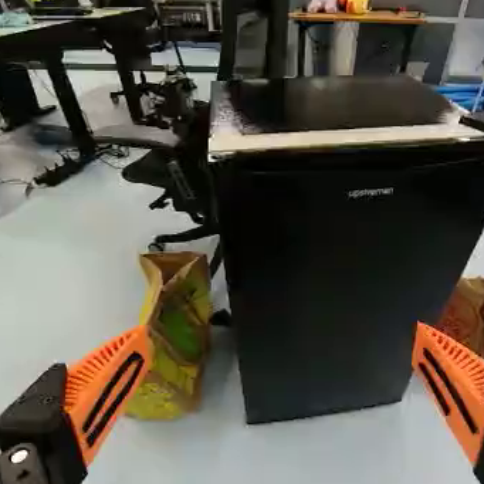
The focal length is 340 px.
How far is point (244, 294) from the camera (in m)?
0.611
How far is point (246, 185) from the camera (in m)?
0.470
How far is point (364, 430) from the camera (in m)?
0.945
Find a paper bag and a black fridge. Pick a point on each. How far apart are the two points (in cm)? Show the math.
Paper bag: at (176, 298), depth ~ 101.6 cm
Black fridge: at (351, 227), depth ~ 54.1 cm
Difference across the image ~ 45.5 cm
Depth difference = 101.6 - 54.1 = 47.5 cm
Straight-line distance = sqrt(difference across the image**2 + depth difference**2) = sqrt(45.5**2 + 47.5**2) = 65.8 cm
